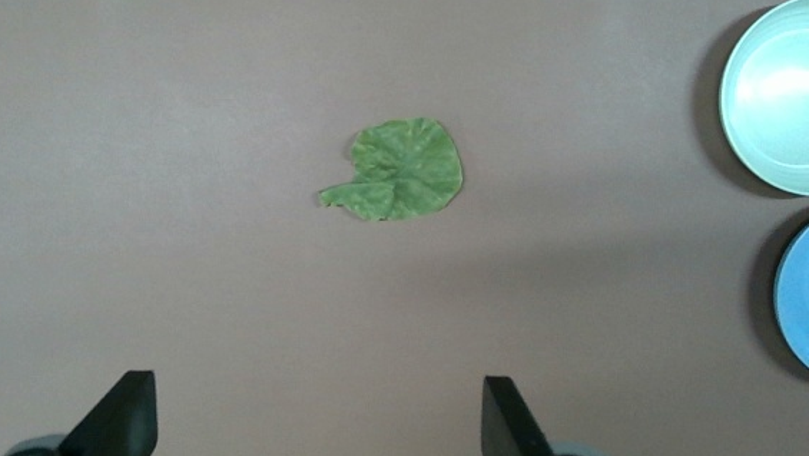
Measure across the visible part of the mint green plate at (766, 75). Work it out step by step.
Real span ≈ 16.2 cm
Edge pixels: (764, 15), (764, 179)
Span in the image = 179 - 15 = 164 px
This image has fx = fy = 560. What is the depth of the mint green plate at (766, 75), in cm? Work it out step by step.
Distance = focal length · real span / span in the image = 560 · 16.2 / 164 = 55.3 cm
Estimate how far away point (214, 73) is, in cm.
57.9
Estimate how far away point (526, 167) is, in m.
0.574
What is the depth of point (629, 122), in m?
0.570
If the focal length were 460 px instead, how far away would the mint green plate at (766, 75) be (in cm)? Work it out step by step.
Distance = focal length · real span / span in the image = 460 · 16.2 / 164 = 45.4 cm
